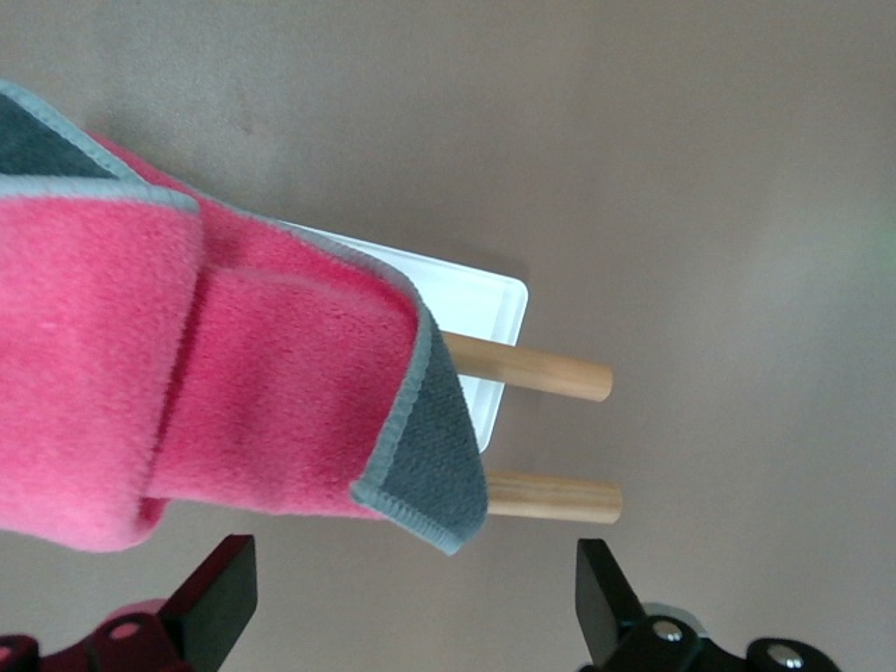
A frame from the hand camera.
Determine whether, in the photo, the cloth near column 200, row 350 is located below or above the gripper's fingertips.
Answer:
above
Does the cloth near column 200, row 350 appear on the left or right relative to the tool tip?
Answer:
left
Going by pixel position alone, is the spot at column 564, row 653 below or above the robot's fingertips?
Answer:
below
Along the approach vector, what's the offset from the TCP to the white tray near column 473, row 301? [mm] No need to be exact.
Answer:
about 144 mm
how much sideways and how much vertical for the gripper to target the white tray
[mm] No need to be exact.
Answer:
right: 22 mm; up: 72 mm
